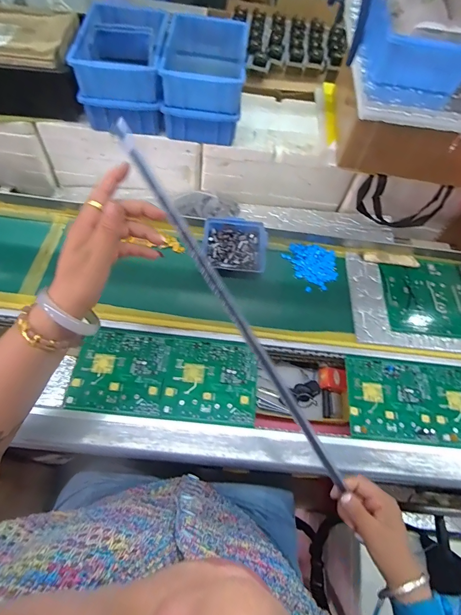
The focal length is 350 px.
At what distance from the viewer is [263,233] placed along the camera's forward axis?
58.9cm

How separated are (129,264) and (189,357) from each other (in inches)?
7.74

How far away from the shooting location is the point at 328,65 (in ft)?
2.475

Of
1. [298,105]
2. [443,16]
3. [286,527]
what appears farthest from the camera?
[298,105]

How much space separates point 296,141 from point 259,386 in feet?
1.496

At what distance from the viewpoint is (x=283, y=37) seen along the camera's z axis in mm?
767

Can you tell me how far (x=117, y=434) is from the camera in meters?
0.455

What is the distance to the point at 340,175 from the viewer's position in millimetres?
693

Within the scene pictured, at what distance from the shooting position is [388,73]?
465 mm

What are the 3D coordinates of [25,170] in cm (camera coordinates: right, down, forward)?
(-41.6, -27.9, 71.0)

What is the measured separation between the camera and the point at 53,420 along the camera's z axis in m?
0.457

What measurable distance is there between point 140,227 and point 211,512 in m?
0.325

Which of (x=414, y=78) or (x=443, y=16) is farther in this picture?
(x=414, y=78)

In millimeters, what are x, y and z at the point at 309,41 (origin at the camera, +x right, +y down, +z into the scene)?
(172, -577, 758)

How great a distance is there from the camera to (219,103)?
0.557m

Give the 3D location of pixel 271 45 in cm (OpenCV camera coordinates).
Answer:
(8.9, -56.5, 75.3)

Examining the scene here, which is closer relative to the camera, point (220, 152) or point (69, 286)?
point (69, 286)

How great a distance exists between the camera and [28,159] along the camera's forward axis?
0.686m

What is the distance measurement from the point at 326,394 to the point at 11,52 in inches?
29.98

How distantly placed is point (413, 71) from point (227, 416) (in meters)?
0.526

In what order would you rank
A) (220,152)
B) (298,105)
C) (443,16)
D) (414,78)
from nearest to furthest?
(443,16) → (414,78) → (220,152) → (298,105)

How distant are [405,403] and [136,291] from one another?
46.7 centimetres

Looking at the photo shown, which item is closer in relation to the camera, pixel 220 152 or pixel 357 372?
pixel 357 372
